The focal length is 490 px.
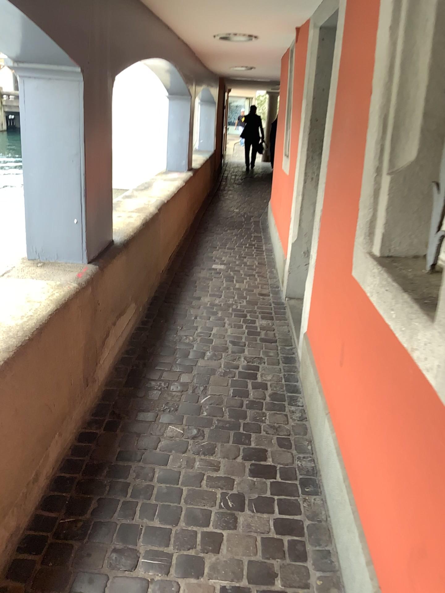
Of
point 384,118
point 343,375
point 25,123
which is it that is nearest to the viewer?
point 384,118

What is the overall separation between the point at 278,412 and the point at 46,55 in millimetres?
1838

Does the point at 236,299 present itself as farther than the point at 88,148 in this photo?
Yes

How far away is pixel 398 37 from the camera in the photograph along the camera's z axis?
1395 mm

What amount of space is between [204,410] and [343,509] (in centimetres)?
96

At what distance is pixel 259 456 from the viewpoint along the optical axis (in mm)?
2105

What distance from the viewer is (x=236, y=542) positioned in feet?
5.47

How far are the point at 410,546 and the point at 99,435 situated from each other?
147 cm

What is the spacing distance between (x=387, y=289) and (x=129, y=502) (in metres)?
1.20

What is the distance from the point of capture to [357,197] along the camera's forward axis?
1.91m

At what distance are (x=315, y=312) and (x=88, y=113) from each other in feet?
4.48

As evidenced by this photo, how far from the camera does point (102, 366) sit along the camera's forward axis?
251 cm

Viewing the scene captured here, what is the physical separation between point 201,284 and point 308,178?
1212 millimetres

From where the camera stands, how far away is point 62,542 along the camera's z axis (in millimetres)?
1642

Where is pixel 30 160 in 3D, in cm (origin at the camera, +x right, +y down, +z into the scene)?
(-86, -59, 222)

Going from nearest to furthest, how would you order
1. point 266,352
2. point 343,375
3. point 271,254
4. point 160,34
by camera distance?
point 343,375, point 266,352, point 160,34, point 271,254

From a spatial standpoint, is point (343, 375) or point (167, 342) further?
point (167, 342)

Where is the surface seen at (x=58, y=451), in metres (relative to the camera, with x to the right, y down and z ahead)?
(-0.66, 0.65, 1.99)

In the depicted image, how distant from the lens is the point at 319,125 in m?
3.26

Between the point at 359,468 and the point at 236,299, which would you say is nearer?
the point at 359,468

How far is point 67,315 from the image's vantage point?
78.1 inches

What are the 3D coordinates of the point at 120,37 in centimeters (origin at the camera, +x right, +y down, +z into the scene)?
(-53, -133, 260)

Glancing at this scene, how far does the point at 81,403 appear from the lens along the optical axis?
7.18 feet
